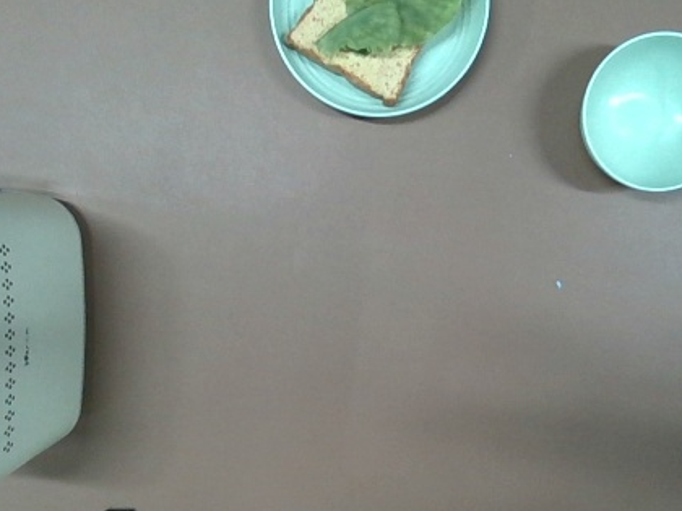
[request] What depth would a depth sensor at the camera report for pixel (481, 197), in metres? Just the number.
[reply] 0.61
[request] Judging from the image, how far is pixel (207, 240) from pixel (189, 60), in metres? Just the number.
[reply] 0.17
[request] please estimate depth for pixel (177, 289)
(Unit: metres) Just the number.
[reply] 0.63
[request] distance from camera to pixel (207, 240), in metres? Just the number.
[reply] 0.63
